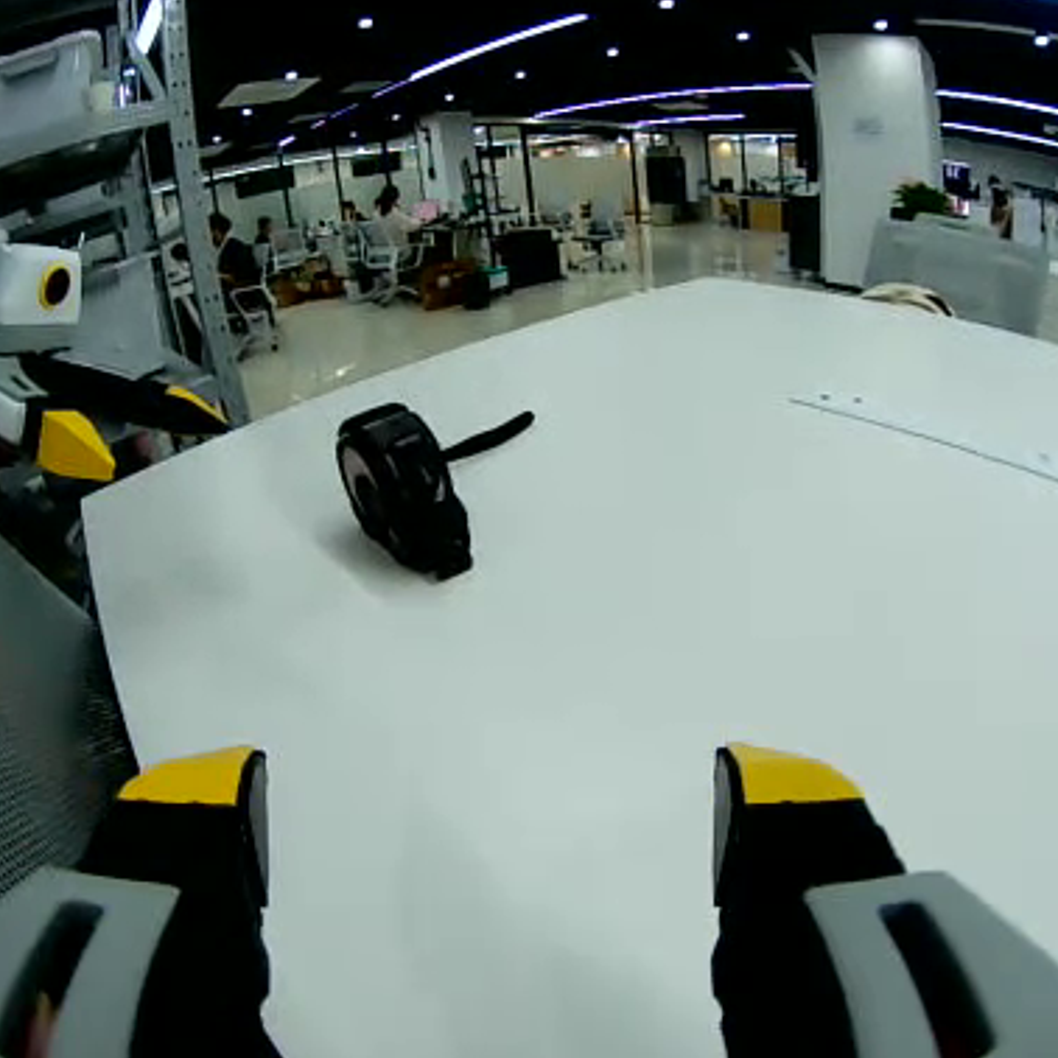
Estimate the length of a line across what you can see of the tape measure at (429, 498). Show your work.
Physical size: about 8.0 cm
Endpoints: (425, 574), (434, 434)
Apparent size = sqrt((434 - 425)^2 + (574 - 434)^2) = 140 px
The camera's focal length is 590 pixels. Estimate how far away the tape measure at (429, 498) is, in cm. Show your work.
Distance = focal length * physical size / apparent size = 590 * 8.0 / 140 = 33.7 cm
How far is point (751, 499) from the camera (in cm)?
36.7
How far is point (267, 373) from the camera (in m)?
3.678
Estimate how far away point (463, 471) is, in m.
0.455
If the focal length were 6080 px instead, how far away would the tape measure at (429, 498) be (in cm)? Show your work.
Distance = focal length * physical size / apparent size = 6080 * 8.0 / 140 = 347.4 cm
